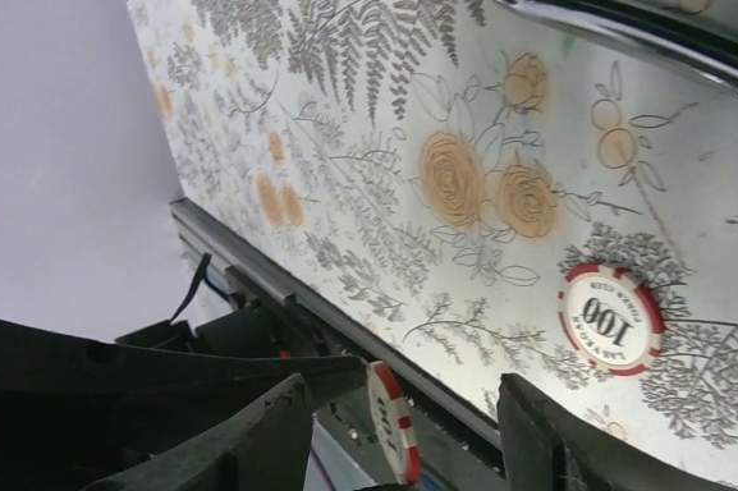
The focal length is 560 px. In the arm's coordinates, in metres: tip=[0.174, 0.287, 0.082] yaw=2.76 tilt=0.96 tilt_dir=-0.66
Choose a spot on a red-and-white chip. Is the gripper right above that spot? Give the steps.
Red-and-white chip: pixel (389, 408)
Going straight down, the gripper lands at: (588, 286)
Offset right in the picture ≈ -0.008 m
Offset up in the picture ≈ -0.017 m
Picture right, in the arm's axes = (cos(yaw), sin(yaw)) = (cos(2.76), sin(2.76)) = (-0.928, 0.372)
Picture up, in the arm's axes = (-sin(yaw), cos(yaw)) = (-0.372, -0.928)
Move = offset right * picture right + offset up * picture up = -0.008 * (-0.928, 0.372) + (-0.017) * (-0.372, -0.928) = (0.014, 0.013) m
Target = tip + move = (0.174, 0.287) + (0.014, 0.013) = (0.188, 0.300) m
Distance to move = sqrt(0.014^2 + 0.013^2) = 0.019 m
Lined up (within 0.02 m)? 0.019 < 0.02, so yes
